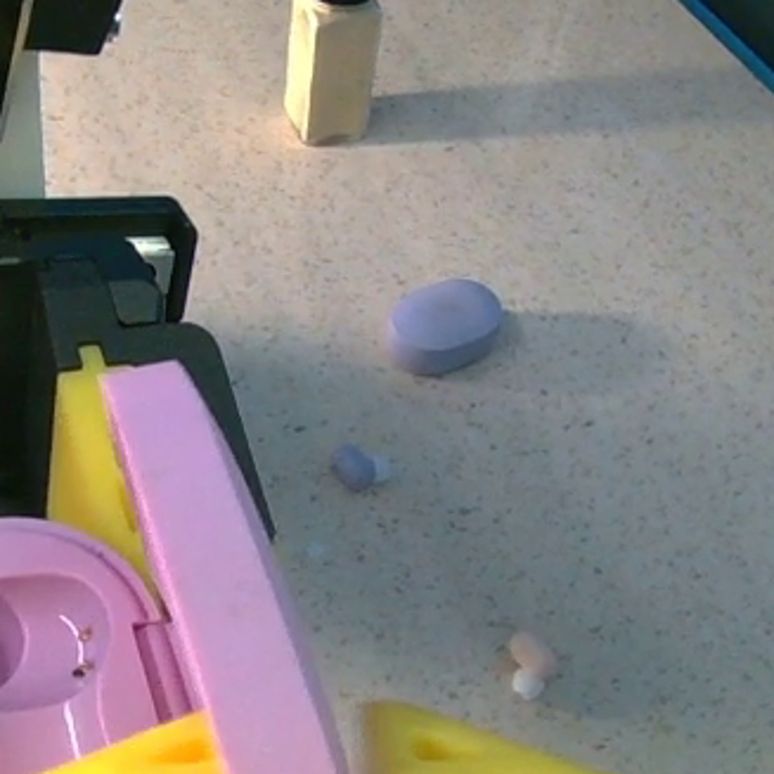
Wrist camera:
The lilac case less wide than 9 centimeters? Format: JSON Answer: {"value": true}
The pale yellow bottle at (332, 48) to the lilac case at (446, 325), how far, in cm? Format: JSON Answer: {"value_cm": 17.8}
